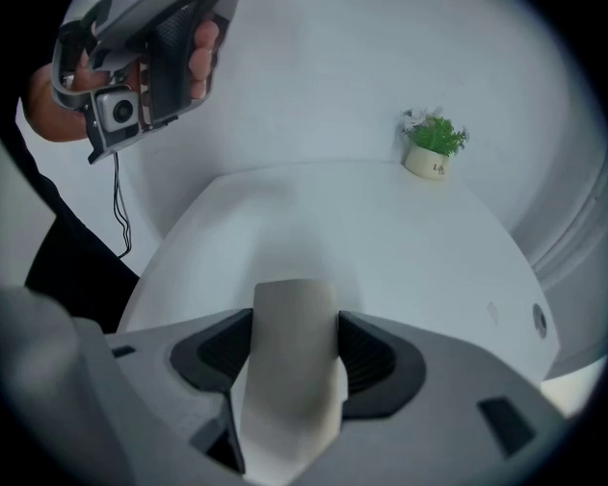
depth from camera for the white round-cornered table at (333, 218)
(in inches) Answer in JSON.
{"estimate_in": 10.2}
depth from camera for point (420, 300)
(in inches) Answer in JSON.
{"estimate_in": 6.0}
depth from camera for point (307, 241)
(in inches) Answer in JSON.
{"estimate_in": 9.2}
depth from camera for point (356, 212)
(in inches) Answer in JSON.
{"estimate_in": 10.4}
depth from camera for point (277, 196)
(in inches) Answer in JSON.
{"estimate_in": 12.6}
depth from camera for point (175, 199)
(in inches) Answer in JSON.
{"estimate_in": 16.5}
